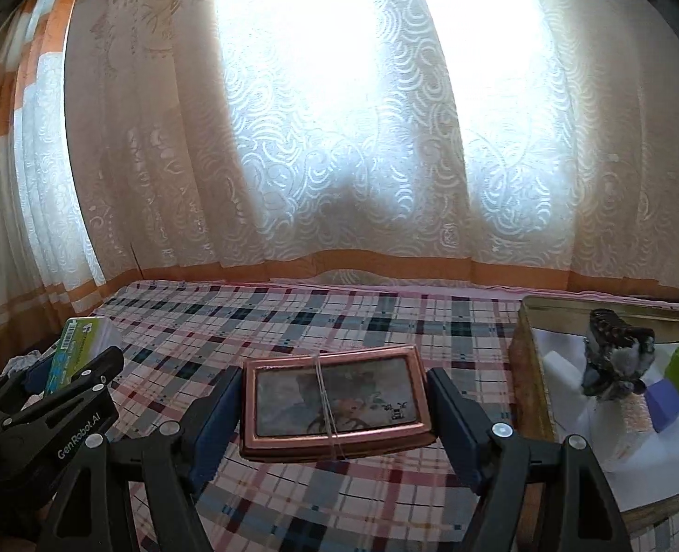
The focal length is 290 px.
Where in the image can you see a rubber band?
(323, 393)

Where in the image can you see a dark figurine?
(615,356)

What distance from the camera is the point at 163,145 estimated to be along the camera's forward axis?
348 millimetres

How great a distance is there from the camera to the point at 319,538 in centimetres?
10.5

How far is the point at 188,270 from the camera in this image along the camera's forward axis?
453 mm

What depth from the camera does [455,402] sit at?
0.08 m

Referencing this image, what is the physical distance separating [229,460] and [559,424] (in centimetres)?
23.3

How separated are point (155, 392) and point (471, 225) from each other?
385 millimetres

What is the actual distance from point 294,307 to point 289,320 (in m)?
0.03

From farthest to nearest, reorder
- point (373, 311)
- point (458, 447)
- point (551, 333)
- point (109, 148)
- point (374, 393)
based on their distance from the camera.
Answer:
point (109, 148) > point (373, 311) > point (551, 333) > point (374, 393) > point (458, 447)

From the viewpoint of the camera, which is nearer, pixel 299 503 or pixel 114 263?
pixel 299 503

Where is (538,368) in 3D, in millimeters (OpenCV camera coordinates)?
(125, 55, 140)

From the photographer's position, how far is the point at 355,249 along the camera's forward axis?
15.24 inches

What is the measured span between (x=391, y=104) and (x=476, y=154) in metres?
0.11

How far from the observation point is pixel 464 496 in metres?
0.12

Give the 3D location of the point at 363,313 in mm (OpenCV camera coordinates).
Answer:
(27, 42, 313)

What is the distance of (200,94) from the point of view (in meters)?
0.28

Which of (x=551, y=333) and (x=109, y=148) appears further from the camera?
(x=109, y=148)

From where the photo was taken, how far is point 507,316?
272 millimetres

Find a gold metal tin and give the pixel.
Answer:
(531, 375)
